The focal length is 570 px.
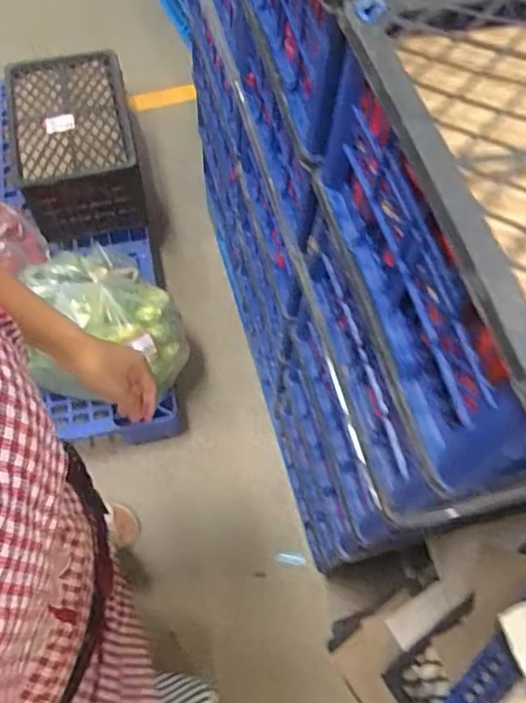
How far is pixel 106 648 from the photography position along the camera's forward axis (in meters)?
0.66

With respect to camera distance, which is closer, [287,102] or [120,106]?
[287,102]

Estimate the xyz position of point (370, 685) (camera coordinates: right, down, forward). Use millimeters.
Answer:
(174, 539, 947)

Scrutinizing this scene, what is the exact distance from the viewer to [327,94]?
1.649 ft

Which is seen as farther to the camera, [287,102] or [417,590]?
[417,590]

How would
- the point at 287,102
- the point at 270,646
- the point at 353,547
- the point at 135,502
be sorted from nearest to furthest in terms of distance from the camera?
the point at 287,102, the point at 353,547, the point at 270,646, the point at 135,502

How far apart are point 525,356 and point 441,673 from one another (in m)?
0.83

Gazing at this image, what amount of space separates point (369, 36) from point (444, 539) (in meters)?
0.89

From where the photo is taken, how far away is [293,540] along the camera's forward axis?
4.479 feet

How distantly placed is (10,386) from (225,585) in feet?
3.79

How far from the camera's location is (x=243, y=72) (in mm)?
836

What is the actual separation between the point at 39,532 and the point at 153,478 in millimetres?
1135

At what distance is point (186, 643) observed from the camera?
1.29 metres

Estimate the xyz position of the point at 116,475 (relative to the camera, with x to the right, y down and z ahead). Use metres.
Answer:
(-0.364, 0.305, 1.428)

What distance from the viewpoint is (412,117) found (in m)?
0.35

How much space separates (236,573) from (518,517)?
643mm

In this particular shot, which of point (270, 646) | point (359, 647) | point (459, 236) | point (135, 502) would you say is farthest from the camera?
point (135, 502)

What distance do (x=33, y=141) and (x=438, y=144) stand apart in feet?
4.31

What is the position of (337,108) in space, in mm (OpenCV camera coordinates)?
(62, -204, 478)

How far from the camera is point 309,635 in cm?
127.4

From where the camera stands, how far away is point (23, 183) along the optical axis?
136.1 cm

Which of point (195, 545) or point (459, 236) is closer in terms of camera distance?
point (459, 236)

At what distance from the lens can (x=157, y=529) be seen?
1.39m
